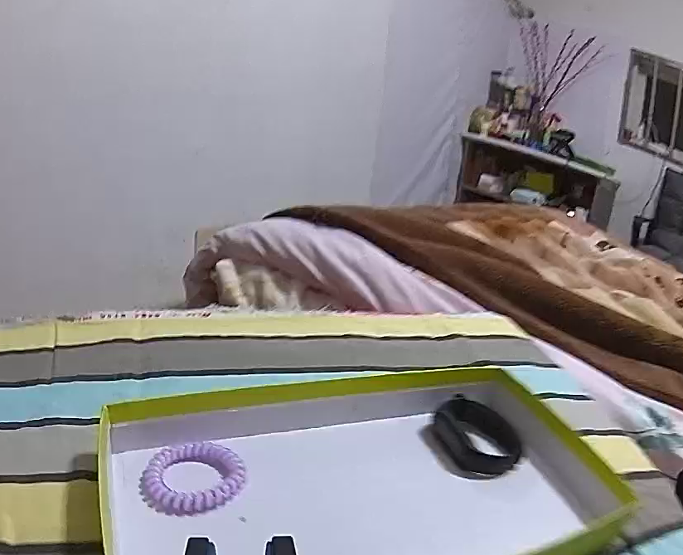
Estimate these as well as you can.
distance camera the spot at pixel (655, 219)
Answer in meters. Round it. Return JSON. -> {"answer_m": 2.21}
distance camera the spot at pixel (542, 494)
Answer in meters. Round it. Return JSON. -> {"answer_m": 0.28}
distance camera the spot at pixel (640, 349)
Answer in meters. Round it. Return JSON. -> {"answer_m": 0.68}
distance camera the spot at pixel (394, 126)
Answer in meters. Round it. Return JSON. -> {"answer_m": 2.05}
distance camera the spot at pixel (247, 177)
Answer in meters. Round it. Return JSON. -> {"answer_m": 1.56}
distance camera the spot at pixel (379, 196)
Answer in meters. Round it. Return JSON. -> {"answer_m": 2.10}
